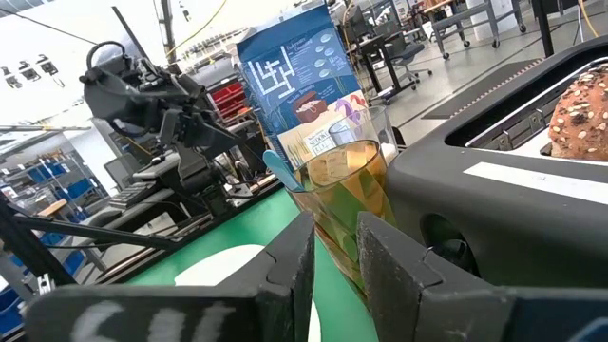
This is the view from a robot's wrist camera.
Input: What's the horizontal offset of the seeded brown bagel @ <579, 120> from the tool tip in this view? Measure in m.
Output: Around 0.134 metres to the right.
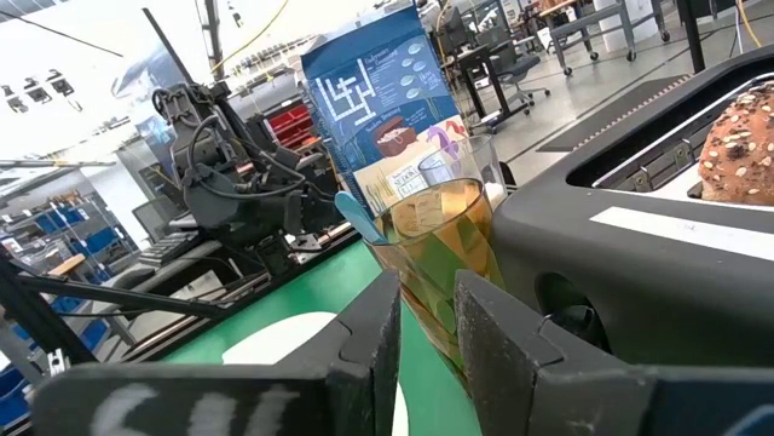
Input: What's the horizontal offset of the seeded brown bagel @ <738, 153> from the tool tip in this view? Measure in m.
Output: Around 0.134 metres to the right.
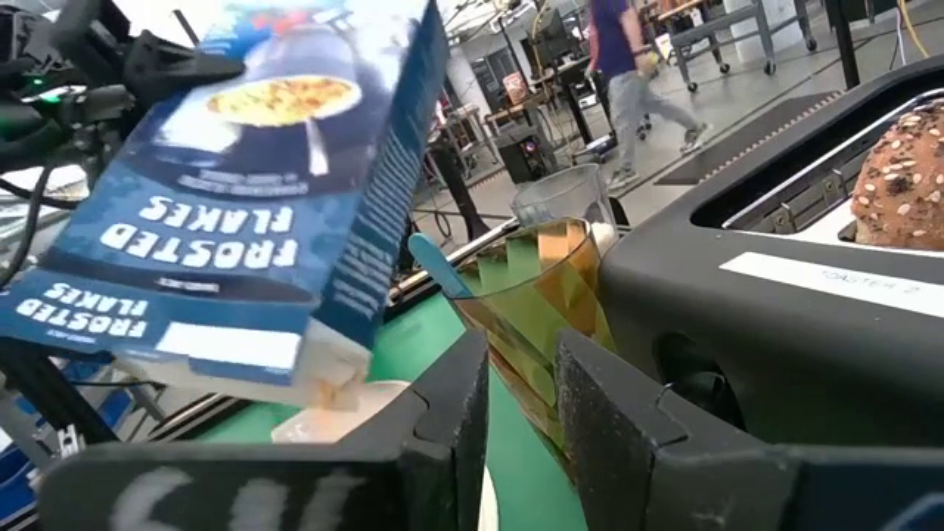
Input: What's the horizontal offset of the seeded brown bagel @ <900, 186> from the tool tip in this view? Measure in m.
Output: Around 0.134 metres to the right.
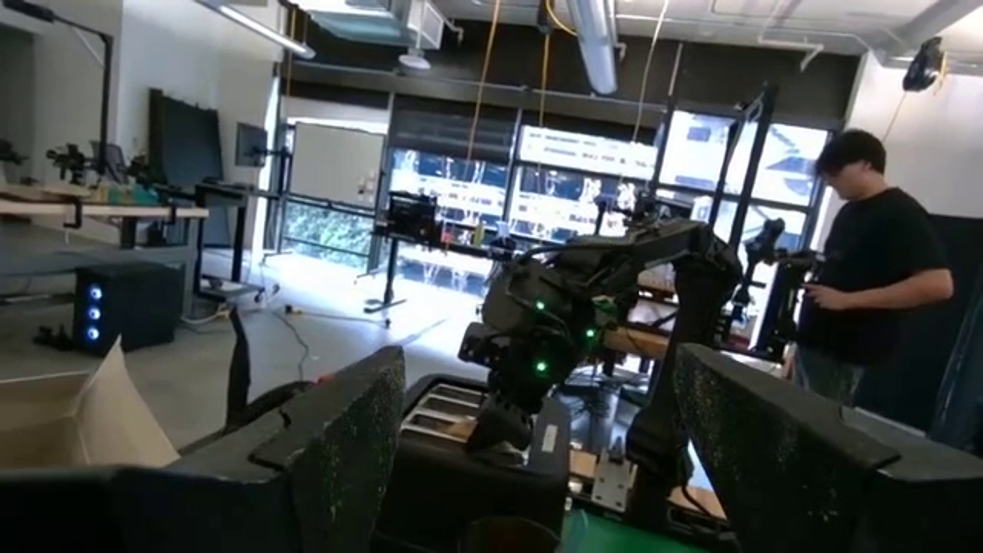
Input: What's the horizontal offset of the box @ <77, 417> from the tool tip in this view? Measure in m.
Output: Around 0.205 metres to the left.
